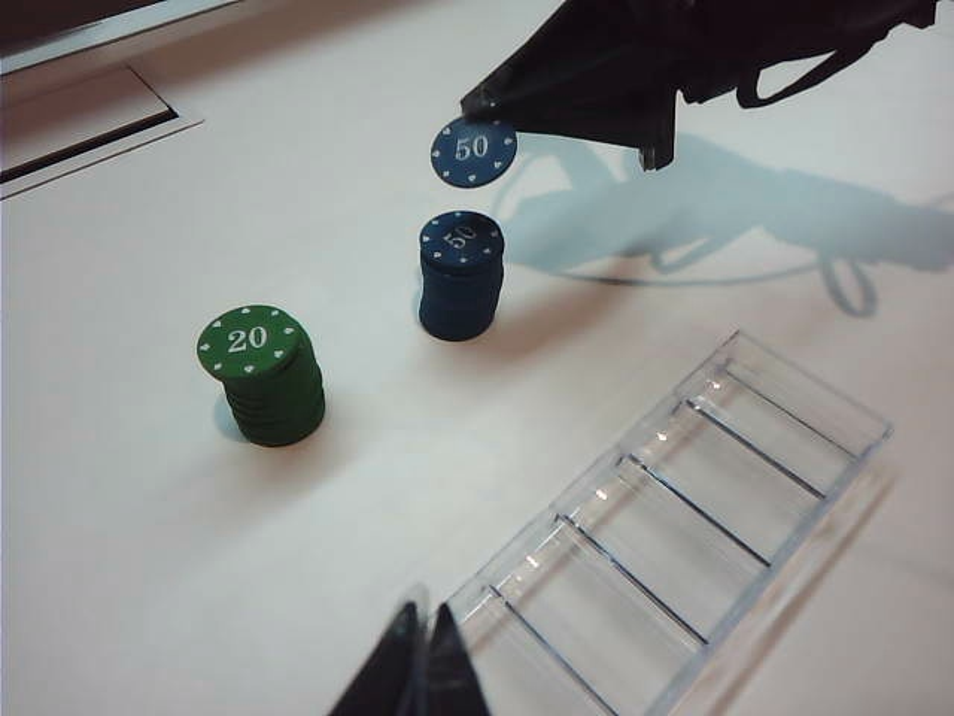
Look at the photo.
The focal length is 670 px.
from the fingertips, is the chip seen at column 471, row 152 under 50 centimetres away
Yes
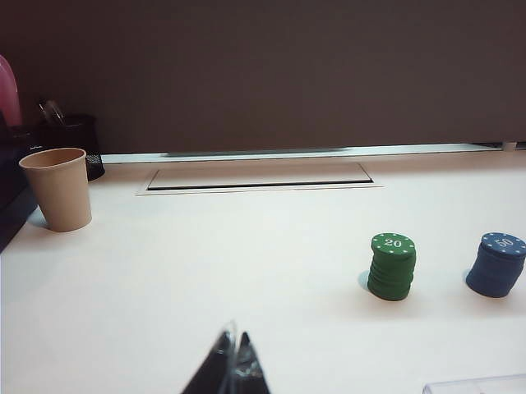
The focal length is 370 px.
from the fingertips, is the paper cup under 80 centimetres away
Yes
